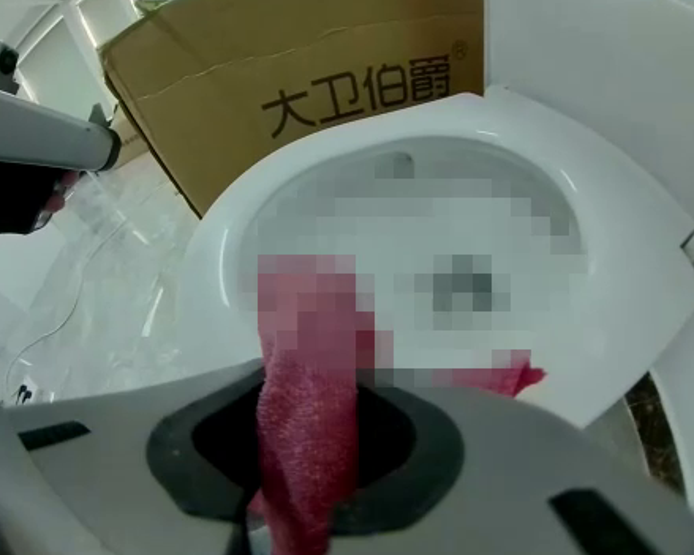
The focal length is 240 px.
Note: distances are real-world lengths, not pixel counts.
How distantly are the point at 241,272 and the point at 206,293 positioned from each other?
0.115 ft

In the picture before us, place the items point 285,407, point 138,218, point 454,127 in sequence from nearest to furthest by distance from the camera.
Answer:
point 285,407, point 454,127, point 138,218

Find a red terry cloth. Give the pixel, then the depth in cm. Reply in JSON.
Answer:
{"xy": [307, 430], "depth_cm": 7.0}

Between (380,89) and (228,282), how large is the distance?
38.9 centimetres

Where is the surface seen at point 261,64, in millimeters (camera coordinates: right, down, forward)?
(-119, -321, 260)

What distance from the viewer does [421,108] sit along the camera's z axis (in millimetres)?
275

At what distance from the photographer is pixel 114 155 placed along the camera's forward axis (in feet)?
0.264

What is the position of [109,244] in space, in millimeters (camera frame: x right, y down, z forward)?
(-1321, -142, 948)

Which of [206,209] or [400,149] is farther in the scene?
[206,209]

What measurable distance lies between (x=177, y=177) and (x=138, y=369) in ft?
2.110

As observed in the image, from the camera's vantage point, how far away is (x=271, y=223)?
247 millimetres

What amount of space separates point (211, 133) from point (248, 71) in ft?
0.412

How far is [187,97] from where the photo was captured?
26.1 cm

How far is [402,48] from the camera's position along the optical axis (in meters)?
0.284

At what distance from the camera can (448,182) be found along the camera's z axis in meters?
0.326

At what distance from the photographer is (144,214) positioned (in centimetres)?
103.9

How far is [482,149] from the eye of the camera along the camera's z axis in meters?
0.241

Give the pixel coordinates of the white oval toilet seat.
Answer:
(595, 214)
